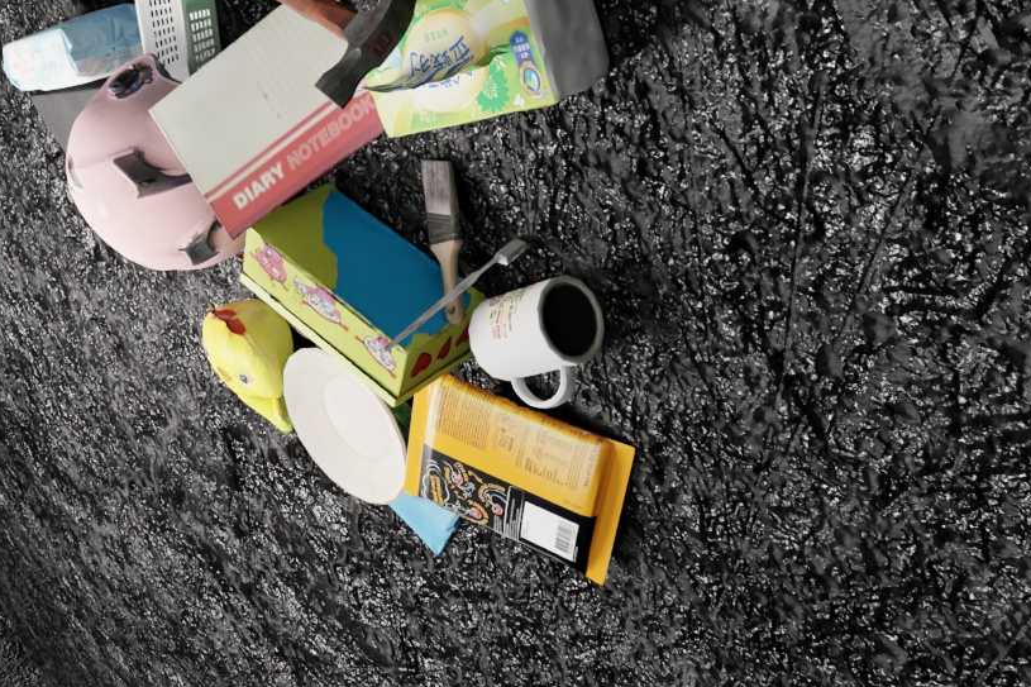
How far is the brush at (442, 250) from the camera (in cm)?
103.5
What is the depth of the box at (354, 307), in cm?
110.8
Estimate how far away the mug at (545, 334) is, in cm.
98.6
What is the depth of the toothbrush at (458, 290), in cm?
95.9
